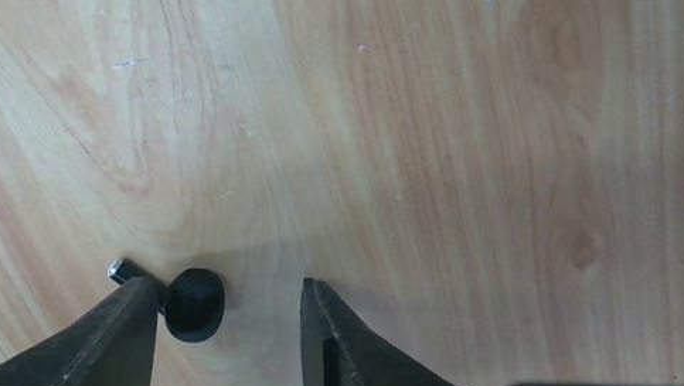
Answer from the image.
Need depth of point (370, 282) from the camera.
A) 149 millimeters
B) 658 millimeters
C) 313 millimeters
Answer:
A) 149 millimeters
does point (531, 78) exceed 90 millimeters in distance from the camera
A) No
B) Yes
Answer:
B) Yes
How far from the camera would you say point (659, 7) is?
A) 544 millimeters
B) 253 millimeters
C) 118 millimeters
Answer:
C) 118 millimeters
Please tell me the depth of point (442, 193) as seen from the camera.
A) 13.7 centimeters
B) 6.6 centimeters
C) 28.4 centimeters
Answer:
A) 13.7 centimeters
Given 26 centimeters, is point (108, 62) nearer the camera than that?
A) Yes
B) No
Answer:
A) Yes
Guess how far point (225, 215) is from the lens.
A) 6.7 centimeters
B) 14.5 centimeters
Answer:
B) 14.5 centimeters
